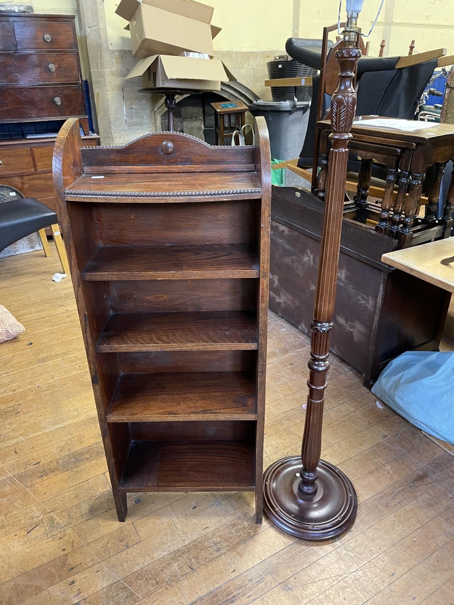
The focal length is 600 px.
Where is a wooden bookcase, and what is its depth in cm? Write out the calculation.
Position in the image: (171, 305)
Endpoints: (153, 135), (192, 489)
Apparent size = sqrt((192 - 153)^2 + (489 - 135)^2) = 356 px
Physical size: about 94.8 cm
Depth = focal length * physical size / apparent size = 600 * 94.8 / 356 = 159.8 cm
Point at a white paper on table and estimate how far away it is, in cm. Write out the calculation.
Position in the image: (396, 124)
Endpoints: (354, 122), (436, 125)
Apparent size = sqrt((436 - 354)^2 + (125 - 122)^2) = 82 px
Physical size: about 30.9 cm
Depth = focal length * physical size / apparent size = 600 * 30.9 / 82 = 226.1 cm
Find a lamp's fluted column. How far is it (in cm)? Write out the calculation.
Position in the image: (329, 265)
Endpoints: (308, 495), (347, 48)
Apparent size = sqrt((347 - 308)^2 + (495 - 48)^2) = 449 px
Physical size: about 115.3 cm
Depth = focal length * physical size / apparent size = 600 * 115.3 / 449 = 154.1 cm
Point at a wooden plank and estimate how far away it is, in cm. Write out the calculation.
Position in the image: (172, 263)
Endpoints: (85, 267), (257, 261)
Apparent size = sqrt((257 - 85)^2 + (267 - 261)^2) = 172 px
Physical size: about 43.0 cm
Depth = focal length * physical size / apparent size = 600 * 43.0 / 172 = 150.0 cm
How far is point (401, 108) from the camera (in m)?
3.320
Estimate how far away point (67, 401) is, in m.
2.327
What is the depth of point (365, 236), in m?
2.257
